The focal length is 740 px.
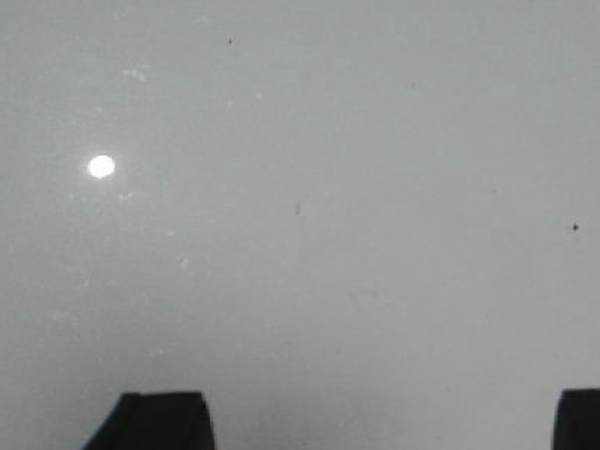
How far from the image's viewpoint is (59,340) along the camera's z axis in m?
0.365

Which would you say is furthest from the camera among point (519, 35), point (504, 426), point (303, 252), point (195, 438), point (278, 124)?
point (519, 35)

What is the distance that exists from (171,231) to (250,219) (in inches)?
1.59

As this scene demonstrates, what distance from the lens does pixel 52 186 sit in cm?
40.1

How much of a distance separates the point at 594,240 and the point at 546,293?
0.143 ft

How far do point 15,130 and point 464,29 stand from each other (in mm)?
263

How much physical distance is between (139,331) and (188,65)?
0.521 ft

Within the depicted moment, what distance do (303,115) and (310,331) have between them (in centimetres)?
12.7

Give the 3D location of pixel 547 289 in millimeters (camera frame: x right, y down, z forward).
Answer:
(129, 33, 379)

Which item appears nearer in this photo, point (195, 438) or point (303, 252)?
point (195, 438)

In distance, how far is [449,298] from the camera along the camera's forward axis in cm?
37.6

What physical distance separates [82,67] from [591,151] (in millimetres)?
292

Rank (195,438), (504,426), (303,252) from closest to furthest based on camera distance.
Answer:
(195,438), (504,426), (303,252)

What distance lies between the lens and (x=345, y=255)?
38.5 cm

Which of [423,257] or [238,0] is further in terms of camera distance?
[238,0]

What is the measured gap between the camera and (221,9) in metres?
0.455

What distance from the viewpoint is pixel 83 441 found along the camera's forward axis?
0.344 meters

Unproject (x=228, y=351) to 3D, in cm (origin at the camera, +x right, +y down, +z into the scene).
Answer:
(-3.4, 6.1, 36.3)

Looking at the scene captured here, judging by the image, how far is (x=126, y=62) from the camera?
437 millimetres

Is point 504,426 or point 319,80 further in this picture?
point 319,80

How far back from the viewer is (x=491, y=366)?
1.183ft

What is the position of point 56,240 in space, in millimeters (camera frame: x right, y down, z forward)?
(-121, 8, 387)

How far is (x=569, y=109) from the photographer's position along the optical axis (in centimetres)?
42.9
